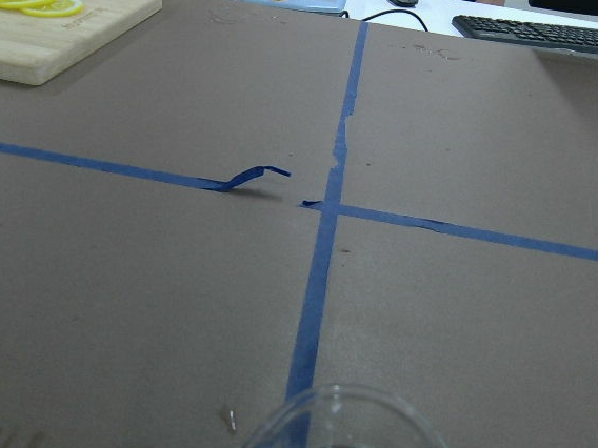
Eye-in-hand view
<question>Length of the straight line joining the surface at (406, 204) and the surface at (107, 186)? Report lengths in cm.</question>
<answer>18.3</answer>
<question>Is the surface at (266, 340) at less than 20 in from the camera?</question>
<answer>yes</answer>
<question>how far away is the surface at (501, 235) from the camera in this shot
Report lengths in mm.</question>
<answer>296</answer>
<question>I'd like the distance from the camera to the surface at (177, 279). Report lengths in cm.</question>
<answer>23.7</answer>
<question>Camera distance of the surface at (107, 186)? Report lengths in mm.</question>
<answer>287</answer>
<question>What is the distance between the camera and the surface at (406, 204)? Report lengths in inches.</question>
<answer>12.2</answer>
